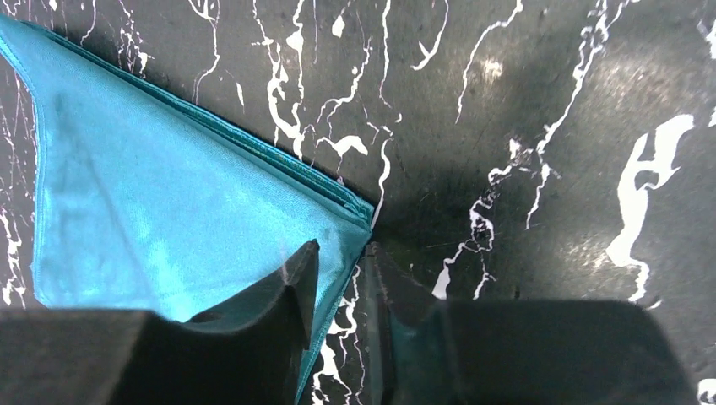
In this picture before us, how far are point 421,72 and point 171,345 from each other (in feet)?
0.418

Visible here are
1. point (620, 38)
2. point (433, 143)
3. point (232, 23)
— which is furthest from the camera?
point (232, 23)

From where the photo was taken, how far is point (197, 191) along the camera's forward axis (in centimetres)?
19.8

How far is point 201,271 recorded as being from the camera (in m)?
0.217

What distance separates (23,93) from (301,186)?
9.02 inches

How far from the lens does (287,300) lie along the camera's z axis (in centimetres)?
8.8

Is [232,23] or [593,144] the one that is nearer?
[593,144]

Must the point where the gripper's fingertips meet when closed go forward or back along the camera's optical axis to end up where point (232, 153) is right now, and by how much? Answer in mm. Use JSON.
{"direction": "forward", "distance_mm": 30}

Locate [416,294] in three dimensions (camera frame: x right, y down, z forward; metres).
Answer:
(0.014, 0.022, 0.090)

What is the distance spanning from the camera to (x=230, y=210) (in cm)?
19.2

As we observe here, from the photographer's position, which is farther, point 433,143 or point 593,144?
point 433,143

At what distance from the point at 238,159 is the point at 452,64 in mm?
107

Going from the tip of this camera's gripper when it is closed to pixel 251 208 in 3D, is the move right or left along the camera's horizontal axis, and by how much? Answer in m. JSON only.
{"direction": "left", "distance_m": 0.046}

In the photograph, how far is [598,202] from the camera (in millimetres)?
126

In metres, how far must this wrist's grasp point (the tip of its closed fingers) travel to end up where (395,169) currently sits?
0.041

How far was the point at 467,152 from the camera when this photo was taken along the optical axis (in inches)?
5.51

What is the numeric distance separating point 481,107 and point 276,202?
99 millimetres

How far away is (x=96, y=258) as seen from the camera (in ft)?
0.863

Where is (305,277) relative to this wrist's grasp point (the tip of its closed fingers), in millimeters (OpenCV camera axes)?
(-9, 4, -36)

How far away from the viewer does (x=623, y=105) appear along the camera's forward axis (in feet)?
0.380

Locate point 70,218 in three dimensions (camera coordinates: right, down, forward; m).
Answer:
(-0.209, 0.009, 0.262)

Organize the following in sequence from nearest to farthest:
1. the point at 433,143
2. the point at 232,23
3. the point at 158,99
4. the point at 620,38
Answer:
the point at 620,38
the point at 433,143
the point at 232,23
the point at 158,99

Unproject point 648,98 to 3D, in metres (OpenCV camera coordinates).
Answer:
(0.090, -0.034, 0.113)

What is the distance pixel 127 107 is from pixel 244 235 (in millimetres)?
92

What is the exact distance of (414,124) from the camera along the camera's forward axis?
0.145 m

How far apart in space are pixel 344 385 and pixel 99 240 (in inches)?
7.77
